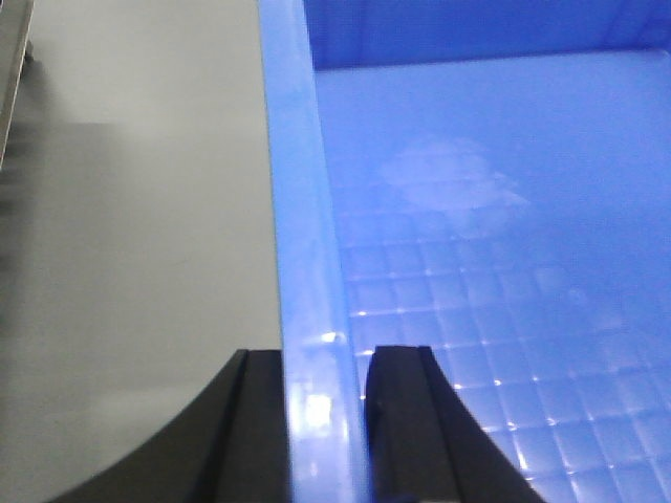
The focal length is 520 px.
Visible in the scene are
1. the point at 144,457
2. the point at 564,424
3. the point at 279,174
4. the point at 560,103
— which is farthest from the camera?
the point at 560,103

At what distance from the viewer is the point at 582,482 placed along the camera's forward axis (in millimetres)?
228

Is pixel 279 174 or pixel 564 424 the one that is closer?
pixel 279 174

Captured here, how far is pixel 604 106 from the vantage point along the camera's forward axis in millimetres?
352

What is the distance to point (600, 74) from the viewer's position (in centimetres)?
35.1

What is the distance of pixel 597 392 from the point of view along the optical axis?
256 mm

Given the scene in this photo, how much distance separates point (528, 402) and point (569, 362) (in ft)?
0.111

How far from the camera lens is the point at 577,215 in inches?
12.17

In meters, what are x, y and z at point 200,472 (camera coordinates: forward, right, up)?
(0.071, -0.017, -0.033)

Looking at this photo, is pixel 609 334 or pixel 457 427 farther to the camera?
pixel 609 334

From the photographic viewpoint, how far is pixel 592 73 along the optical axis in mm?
350

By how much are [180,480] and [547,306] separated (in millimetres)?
253

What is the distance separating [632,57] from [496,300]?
0.728 ft

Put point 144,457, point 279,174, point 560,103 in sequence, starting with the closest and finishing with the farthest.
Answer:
point 144,457 < point 279,174 < point 560,103

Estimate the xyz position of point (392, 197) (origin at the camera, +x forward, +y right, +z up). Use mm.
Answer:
(309, 41, 18)

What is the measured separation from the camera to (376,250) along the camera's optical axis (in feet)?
0.948

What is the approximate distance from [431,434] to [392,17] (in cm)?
34.4

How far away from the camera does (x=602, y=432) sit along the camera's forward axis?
9.63 inches

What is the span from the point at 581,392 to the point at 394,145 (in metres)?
0.171

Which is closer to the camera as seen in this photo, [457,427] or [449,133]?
[457,427]

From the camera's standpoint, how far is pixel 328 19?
37.3 centimetres

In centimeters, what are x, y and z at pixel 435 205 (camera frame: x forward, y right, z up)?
(30.4, 6.6, 1.3)

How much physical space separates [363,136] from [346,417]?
25.6 centimetres
